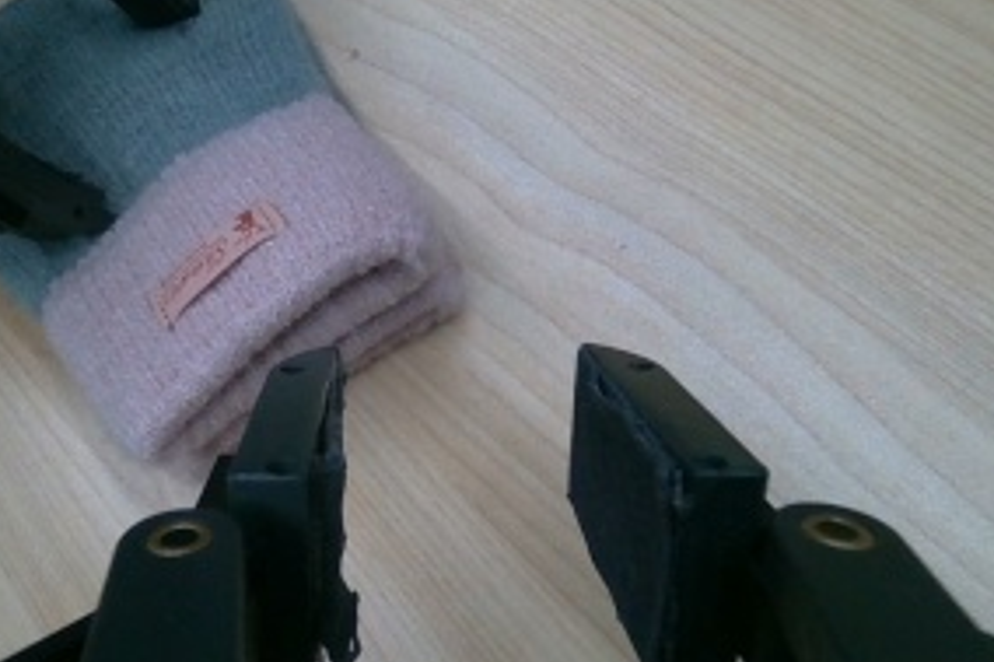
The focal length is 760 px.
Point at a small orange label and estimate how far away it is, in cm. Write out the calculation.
Pixel: (257, 222)
Endpoints: (154, 311), (274, 209)
Size in the image = √((274 - 154)² + (311 - 209)²) = 157 px
True size ≈ 3.3 cm
Distance from the camera = focal length · true size / size in the image = 760 · 3.3 / 157 = 16.0 cm
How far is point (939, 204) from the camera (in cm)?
16.9
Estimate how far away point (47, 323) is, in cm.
17.2
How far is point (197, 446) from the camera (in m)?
0.166
